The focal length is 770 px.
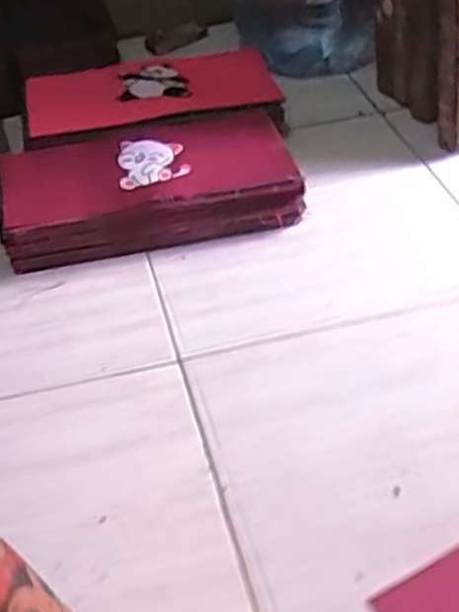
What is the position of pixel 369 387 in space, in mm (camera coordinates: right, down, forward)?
(135, 78, 767)

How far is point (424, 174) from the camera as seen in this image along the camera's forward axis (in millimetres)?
1016

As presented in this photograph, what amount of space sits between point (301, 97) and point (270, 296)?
1.354 ft

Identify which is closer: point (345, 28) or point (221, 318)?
point (221, 318)

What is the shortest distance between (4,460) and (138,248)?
30.0cm

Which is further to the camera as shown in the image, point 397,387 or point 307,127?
point 307,127

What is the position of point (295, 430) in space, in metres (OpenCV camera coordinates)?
(0.060, 0.115, 0.731)

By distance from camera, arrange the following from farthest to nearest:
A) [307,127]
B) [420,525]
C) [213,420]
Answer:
[307,127] → [213,420] → [420,525]

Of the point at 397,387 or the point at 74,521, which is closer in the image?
the point at 74,521

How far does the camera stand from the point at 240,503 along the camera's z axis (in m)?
0.68

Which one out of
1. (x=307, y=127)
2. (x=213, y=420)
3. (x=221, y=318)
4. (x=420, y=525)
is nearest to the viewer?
(x=420, y=525)

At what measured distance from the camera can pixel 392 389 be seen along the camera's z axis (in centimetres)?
76.4

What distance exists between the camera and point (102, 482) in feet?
2.29

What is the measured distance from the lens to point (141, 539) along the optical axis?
2.149 ft

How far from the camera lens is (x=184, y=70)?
3.410 feet

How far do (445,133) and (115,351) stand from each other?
1.761 ft

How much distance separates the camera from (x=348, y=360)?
0.80m

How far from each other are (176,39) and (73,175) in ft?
1.45

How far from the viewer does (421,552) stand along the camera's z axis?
64.9 centimetres

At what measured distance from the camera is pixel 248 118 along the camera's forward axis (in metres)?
0.98

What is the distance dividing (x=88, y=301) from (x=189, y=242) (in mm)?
140

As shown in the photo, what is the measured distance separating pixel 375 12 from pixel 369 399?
584 millimetres

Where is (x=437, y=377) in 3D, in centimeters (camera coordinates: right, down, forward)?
(20.1, 6.8, 77.1)
